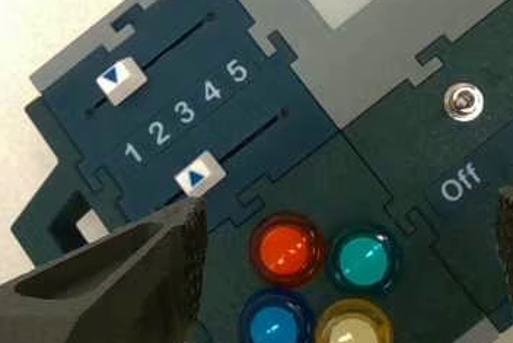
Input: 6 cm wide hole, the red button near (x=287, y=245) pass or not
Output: Yep
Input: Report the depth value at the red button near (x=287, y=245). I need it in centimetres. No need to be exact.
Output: About 27 cm
